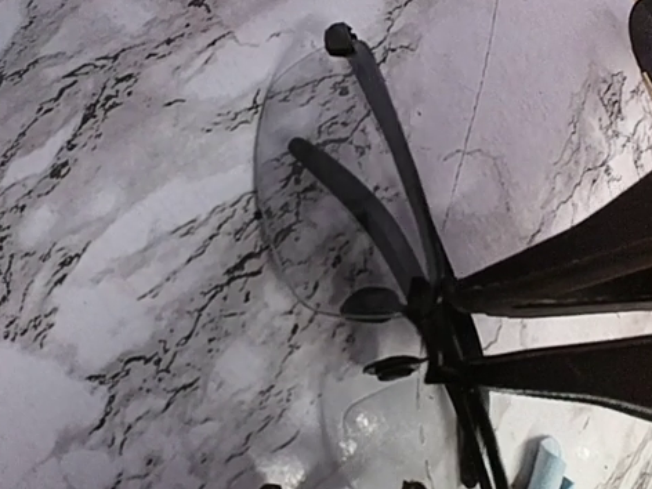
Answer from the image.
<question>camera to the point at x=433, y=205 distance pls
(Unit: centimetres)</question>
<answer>12.5</answer>
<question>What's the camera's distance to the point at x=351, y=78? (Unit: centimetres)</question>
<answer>12.0</answer>
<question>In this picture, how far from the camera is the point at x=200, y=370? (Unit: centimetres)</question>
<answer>9.5</answer>
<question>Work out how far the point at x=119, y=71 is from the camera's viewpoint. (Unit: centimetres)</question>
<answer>9.5</answer>
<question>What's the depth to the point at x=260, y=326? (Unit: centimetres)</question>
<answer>10.1</answer>
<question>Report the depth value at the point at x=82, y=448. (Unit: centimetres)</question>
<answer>8.2</answer>
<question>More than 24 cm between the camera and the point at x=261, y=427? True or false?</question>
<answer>false</answer>
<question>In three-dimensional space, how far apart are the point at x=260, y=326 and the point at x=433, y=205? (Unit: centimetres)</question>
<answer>5.8</answer>
